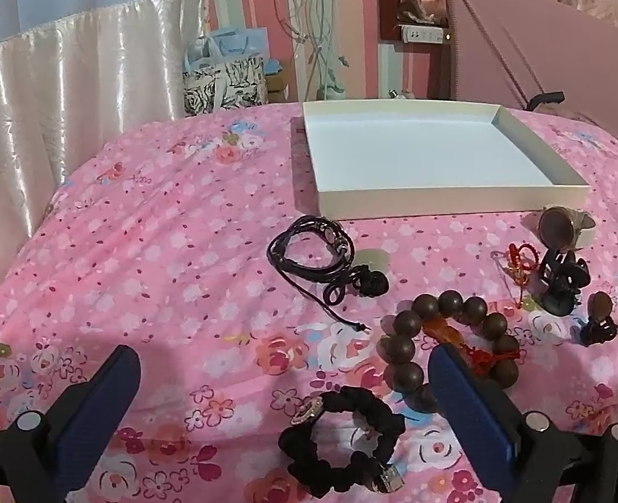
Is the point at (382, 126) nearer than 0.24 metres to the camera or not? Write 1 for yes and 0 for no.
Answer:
0
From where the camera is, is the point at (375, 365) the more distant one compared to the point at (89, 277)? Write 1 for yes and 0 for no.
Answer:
0
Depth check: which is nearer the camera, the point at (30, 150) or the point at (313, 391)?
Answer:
point at (313, 391)
